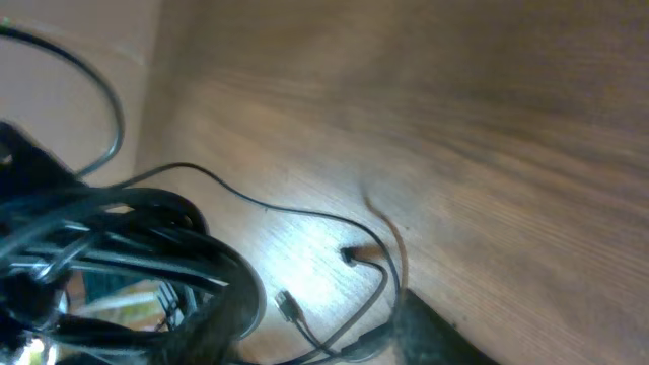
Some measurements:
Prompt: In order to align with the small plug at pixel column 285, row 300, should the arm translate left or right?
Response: left

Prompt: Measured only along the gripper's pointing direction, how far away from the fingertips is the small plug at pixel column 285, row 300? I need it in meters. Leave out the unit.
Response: 0.186

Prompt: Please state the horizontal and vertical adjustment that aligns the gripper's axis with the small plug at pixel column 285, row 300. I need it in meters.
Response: 0.039 left, 0.182 down

